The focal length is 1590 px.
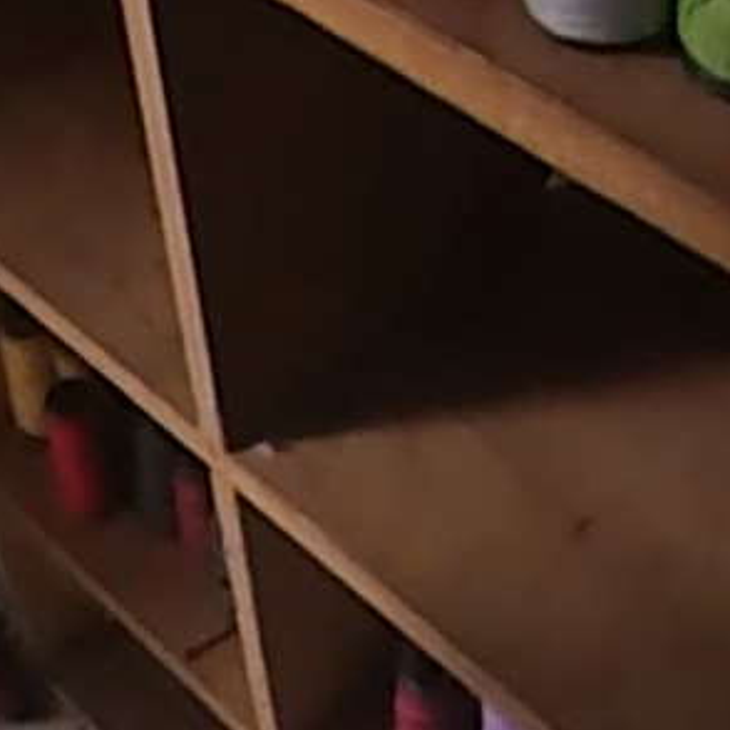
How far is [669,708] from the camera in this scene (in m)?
0.64

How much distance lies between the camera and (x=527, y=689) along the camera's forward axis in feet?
2.17

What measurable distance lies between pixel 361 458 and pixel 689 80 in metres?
0.36

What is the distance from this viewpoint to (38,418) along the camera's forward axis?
109.4 cm

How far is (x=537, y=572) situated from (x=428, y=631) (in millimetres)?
55

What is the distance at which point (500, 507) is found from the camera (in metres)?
0.72

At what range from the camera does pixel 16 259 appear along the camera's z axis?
0.82 meters

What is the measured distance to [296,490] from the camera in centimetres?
72.2

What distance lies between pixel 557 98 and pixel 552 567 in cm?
32.6

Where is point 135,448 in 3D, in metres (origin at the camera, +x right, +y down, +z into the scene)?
(-0.149, 0.054, 1.035)

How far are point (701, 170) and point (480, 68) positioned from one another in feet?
0.22

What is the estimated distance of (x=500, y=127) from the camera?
0.44 meters

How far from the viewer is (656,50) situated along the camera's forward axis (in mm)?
420

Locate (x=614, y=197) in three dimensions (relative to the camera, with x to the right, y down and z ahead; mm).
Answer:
(66, -44, 417)

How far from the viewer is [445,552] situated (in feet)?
2.32

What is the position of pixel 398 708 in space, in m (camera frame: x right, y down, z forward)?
(0.019, 0.194, 0.914)
